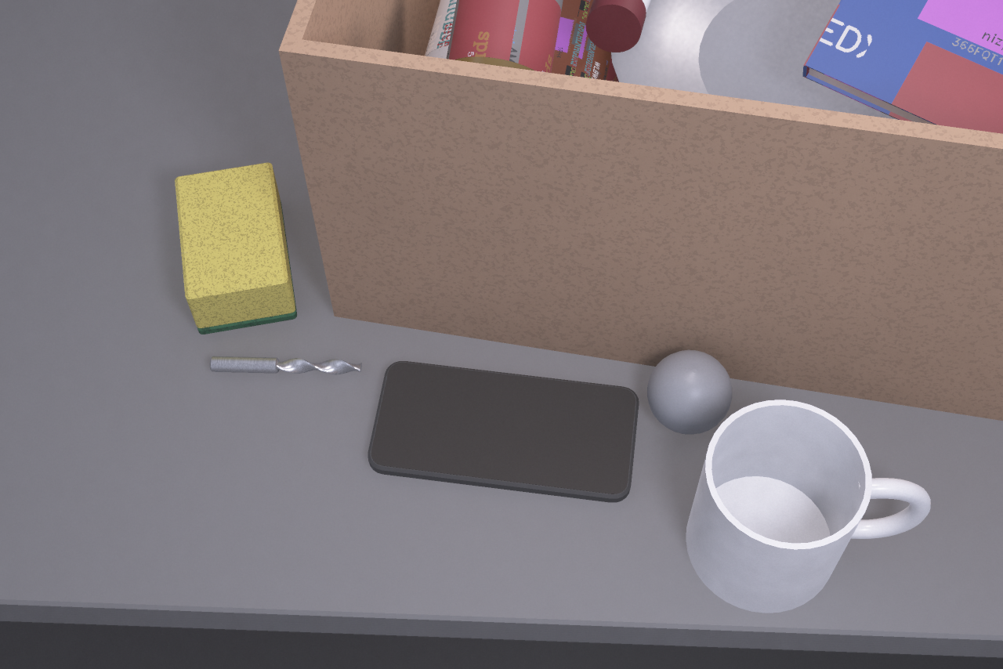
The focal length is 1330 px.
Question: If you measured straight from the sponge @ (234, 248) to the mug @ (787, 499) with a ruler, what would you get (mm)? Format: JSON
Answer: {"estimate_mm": 337}

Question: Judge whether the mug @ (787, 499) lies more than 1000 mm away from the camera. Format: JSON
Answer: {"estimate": false}

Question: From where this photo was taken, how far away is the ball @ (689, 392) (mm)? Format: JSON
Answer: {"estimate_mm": 704}

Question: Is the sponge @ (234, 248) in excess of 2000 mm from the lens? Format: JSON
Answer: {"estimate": false}

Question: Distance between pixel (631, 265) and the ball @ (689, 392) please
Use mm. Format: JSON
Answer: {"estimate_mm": 76}

